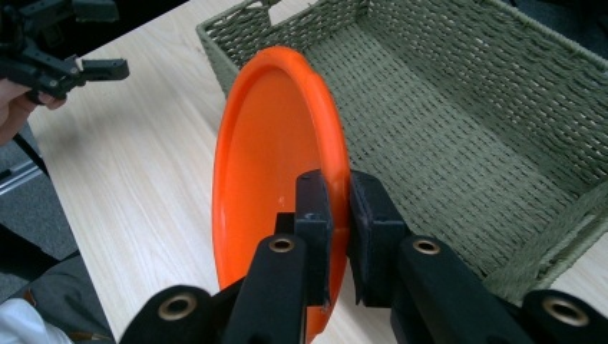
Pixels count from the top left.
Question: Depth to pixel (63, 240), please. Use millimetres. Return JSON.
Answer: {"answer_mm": 1134}

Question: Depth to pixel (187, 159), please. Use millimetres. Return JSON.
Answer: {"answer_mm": 405}

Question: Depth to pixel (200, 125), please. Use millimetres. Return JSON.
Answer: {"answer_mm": 427}

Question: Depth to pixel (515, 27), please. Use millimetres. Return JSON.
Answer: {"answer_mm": 314}

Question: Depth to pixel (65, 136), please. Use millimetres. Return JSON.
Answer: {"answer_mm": 440}

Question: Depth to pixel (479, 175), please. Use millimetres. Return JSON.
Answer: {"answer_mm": 358}

